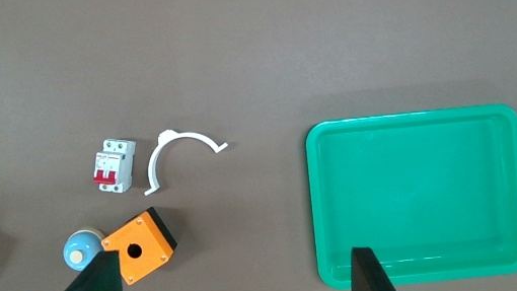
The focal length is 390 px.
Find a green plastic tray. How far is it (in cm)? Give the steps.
Pixel: (425, 188)
Edge pixels: (411, 113), (427, 280)
Size in pixels = sqrt((427 - 411)^2 + (280 - 113)^2) = 168 px
Physical size: about 26.3 cm
Distance from the camera = focal length * physical size / size in pixels = 390 * 26.3 / 168 = 61.1 cm
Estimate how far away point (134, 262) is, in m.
0.57
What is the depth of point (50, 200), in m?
0.63
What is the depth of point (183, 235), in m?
0.63
